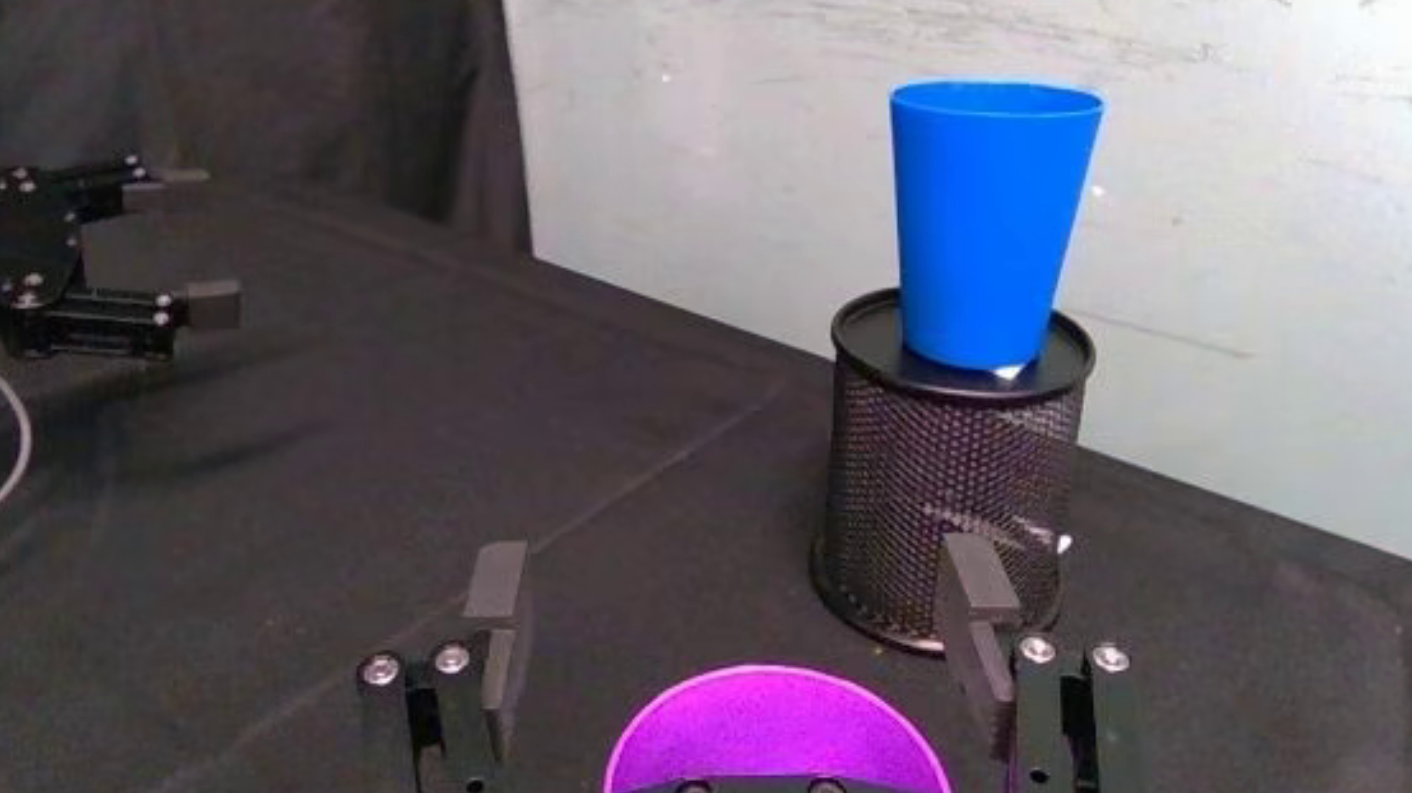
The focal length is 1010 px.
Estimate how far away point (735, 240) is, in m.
0.94
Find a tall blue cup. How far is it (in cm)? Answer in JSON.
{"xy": [995, 156], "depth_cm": 28.5}
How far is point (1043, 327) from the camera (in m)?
0.32
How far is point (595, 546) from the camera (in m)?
0.38
